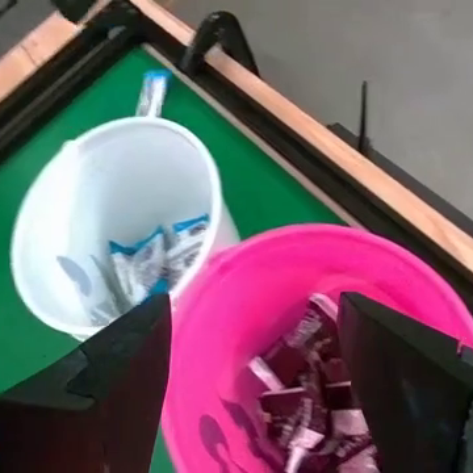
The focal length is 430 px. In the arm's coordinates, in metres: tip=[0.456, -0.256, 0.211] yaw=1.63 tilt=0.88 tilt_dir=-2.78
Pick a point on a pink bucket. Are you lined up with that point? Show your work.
Pink bucket: at (247, 296)
Spot straight below the gripper: (338, 394)
Offset right in the picture ≈ -0.042 m
Offset up in the picture ≈ 0.053 m
Picture right, in the arm's axes = (cos(yaw), sin(yaw)) = (cos(1.63), sin(1.63)) = (-0.059, 0.998)
Picture up, in the arm's axes = (-sin(yaw), cos(yaw)) = (-0.998, -0.059)
Move = offset right × picture right + offset up × picture up = -0.042 × (-0.059, 0.998) + 0.053 × (-0.998, -0.059) = (-0.050, -0.045) m
Target = tip + move = (0.456, -0.256) + (-0.050, -0.045) = (0.406, -0.301) m
Length of the move = √((-0.050)² + (-0.045)²) = 0.067 m
Lined up (within 0.02 m)? 0.067 ≥ 0.02, so no
